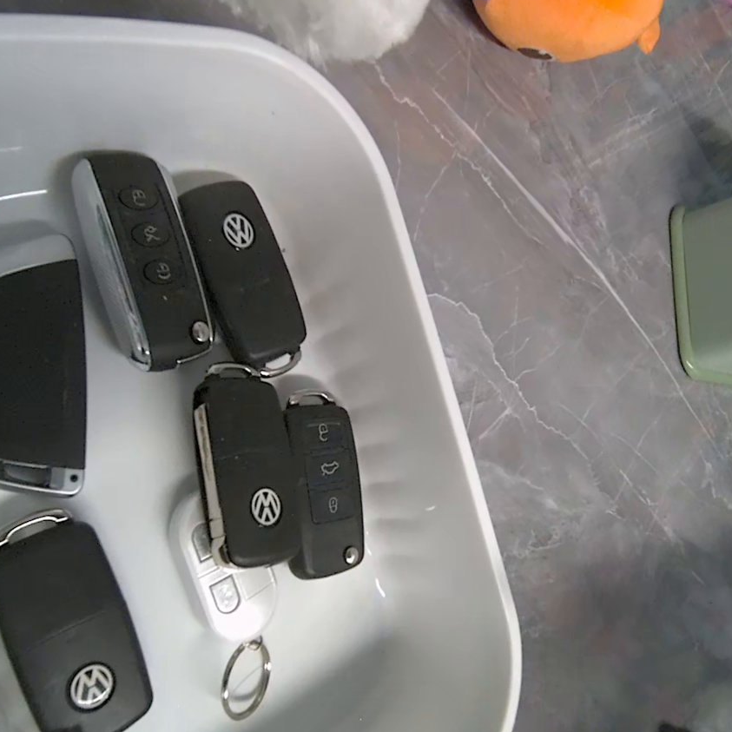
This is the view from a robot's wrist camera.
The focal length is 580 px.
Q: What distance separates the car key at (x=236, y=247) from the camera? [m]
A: 0.215
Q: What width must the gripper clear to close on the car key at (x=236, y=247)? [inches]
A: 1.3
